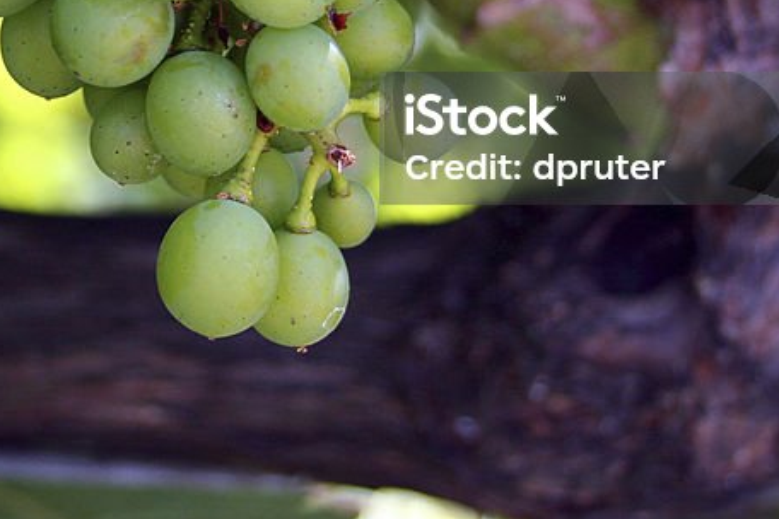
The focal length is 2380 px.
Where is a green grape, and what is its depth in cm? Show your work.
Position in the image: (217, 267)
Edge pixels: (209, 335), (226, 200)
Span in the image = √((226 - 209)² + (335 - 200)²) = 136 px
Physical span ≈ 1.3 cm
Depth = focal length · physical span / span in the image = 2380 · 1.3 / 136 = 22.8 cm
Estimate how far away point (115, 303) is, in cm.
35.6
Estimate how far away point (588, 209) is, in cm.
34.3
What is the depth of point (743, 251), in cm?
33.7
